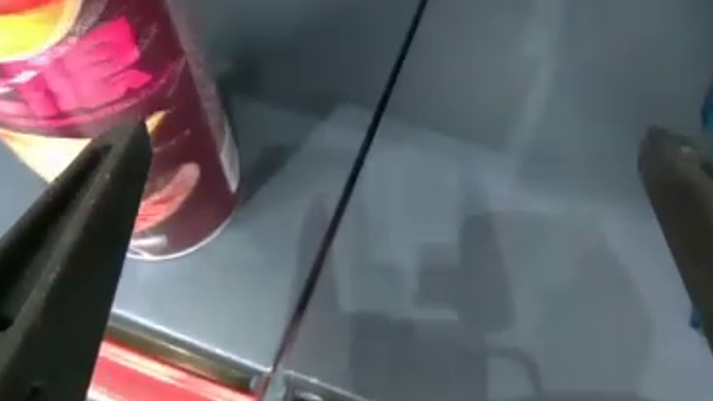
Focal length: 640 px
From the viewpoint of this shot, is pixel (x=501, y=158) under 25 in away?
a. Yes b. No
a. Yes
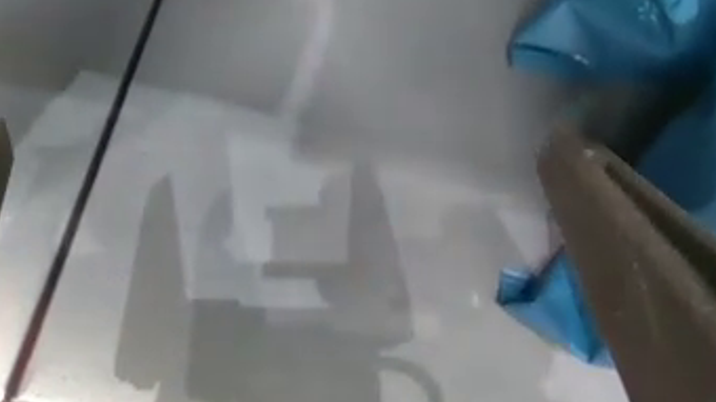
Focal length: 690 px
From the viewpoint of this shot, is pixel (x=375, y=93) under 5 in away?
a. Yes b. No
b. No
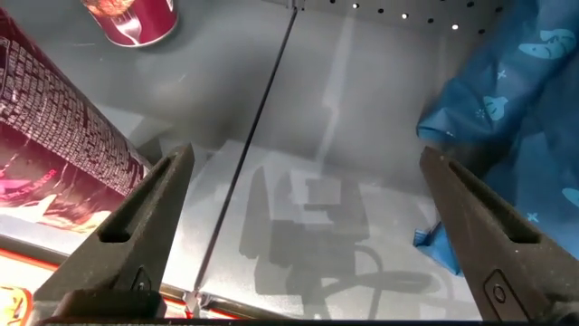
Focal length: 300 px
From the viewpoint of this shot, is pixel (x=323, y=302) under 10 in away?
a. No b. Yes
b. Yes
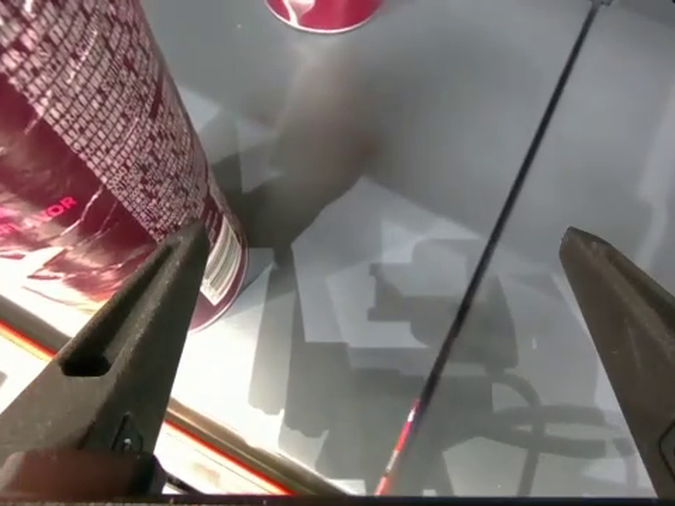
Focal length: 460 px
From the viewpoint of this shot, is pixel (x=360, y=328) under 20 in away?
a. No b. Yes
b. Yes
